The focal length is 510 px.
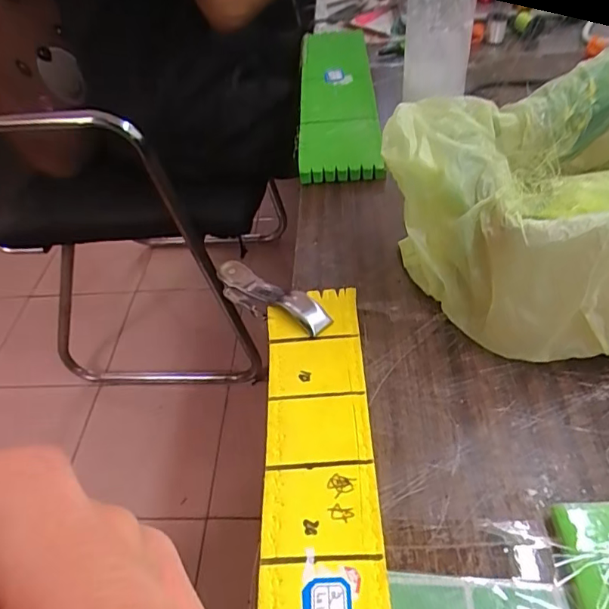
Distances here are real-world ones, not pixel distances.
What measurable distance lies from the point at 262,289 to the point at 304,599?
211mm

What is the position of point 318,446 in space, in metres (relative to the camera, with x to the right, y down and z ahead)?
(0.007, 0.076, 0.273)

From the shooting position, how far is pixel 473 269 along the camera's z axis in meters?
0.296

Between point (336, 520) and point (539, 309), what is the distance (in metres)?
0.156

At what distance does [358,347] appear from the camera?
321 millimetres

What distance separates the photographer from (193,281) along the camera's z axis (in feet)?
4.709

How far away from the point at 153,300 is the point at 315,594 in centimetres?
135.9

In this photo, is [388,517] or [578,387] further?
[578,387]

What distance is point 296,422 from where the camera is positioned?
0.938 ft

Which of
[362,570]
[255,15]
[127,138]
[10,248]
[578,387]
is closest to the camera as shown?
[362,570]

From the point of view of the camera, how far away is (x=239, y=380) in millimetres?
1160

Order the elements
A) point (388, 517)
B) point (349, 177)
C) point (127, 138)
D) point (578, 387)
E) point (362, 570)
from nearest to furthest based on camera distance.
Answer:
point (362, 570) < point (388, 517) < point (578, 387) < point (349, 177) < point (127, 138)

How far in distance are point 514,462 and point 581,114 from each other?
0.747ft

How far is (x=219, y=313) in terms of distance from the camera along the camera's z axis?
144.3 cm

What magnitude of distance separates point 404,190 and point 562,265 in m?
0.103

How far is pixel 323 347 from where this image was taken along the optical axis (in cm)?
32.3

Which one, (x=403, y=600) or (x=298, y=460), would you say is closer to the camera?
(x=403, y=600)

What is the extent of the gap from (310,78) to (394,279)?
351 mm

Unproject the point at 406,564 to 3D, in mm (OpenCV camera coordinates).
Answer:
(48, 123, 242)

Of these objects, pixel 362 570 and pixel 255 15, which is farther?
pixel 255 15

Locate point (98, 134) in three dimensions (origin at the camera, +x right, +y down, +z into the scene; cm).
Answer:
(-31.7, -26.1, 78.5)

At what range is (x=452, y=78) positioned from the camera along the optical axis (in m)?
0.544

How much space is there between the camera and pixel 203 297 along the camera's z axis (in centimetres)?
142.7
